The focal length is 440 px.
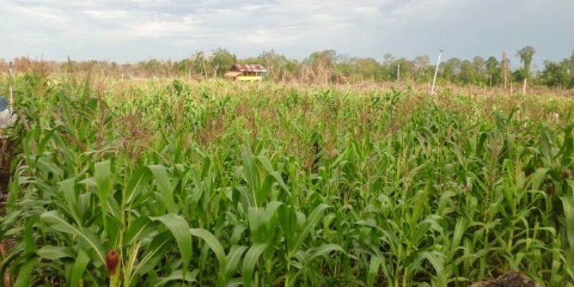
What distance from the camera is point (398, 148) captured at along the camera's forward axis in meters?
4.26

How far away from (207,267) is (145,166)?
2.23ft

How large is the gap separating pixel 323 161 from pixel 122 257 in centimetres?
201

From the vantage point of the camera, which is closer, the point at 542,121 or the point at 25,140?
the point at 25,140

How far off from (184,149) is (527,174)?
249cm

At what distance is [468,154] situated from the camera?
3.18 metres

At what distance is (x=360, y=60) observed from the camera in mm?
38281

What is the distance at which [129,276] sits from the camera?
173 cm

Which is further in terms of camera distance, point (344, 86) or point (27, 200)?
point (344, 86)

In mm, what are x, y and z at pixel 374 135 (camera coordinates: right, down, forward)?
(887, -84, 4504)

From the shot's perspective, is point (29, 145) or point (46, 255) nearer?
point (46, 255)

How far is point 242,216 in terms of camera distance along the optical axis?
2.18 metres

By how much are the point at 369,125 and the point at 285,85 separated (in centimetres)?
921

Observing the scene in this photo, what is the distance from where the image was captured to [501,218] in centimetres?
269

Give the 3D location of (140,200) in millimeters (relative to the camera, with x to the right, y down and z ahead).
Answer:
(-607, 236, 1830)

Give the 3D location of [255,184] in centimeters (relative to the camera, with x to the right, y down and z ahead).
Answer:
(-15, 19, 210)

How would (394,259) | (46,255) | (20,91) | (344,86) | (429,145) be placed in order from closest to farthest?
(46,255) → (394,259) → (429,145) → (20,91) → (344,86)

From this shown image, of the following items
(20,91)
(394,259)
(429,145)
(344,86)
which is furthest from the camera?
(344,86)

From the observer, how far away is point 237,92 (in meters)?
11.4

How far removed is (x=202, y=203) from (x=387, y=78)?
2809 centimetres

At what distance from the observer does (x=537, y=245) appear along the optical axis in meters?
2.59

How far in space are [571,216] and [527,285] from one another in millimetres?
951

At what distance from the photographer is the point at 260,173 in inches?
89.8
